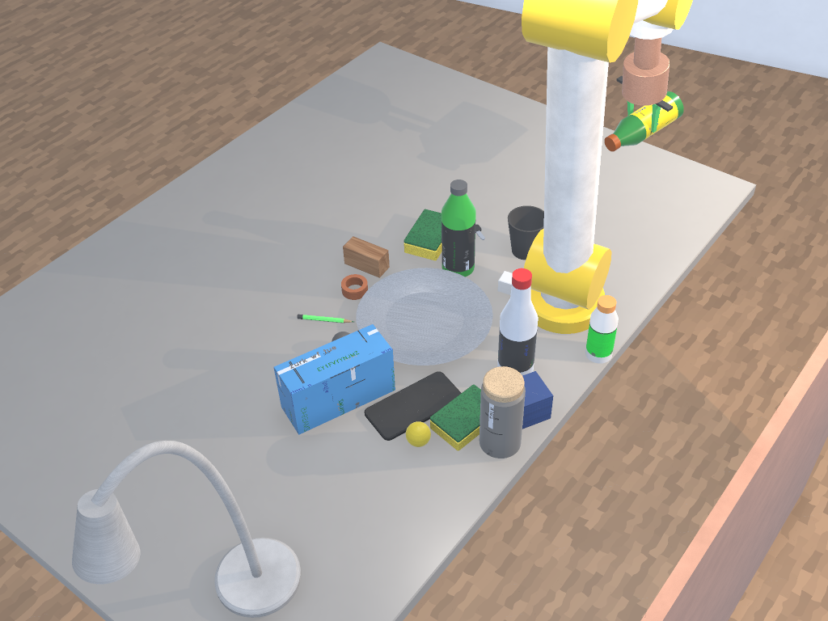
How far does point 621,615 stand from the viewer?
221.1 centimetres

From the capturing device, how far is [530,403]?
59.68 inches

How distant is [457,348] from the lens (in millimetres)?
1664

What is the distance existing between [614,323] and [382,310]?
0.414 metres

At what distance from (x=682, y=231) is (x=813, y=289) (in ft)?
4.150

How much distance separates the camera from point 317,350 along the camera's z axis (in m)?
1.546

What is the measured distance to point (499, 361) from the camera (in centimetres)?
159.5

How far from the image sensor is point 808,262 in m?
3.022

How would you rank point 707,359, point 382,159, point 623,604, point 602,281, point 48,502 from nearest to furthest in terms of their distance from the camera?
point 48,502 < point 602,281 < point 382,159 < point 623,604 < point 707,359

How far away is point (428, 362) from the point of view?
64.41 inches

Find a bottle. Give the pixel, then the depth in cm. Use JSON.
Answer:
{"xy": [643, 124], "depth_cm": 178.2}

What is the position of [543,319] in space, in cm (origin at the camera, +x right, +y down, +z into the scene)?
(22.6, 1.6, 168.5)

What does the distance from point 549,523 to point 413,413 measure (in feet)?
3.124

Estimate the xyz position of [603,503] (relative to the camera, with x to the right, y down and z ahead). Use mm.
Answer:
(474, 482, 2424)

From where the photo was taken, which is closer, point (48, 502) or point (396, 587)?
point (396, 587)

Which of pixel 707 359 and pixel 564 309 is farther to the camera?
pixel 707 359

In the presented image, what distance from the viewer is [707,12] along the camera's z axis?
3.794 meters

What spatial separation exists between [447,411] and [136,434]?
504 mm

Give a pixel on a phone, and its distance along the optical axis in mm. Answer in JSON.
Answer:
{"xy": [411, 405], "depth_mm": 1582}
